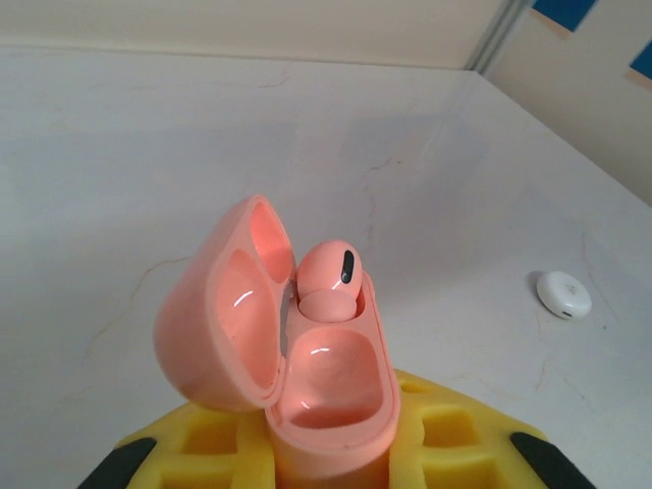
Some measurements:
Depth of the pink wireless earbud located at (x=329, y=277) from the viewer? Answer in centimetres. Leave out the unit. 8.5
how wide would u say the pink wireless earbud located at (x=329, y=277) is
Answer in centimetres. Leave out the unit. 1.4
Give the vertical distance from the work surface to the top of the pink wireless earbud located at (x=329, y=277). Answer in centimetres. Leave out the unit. 16.7
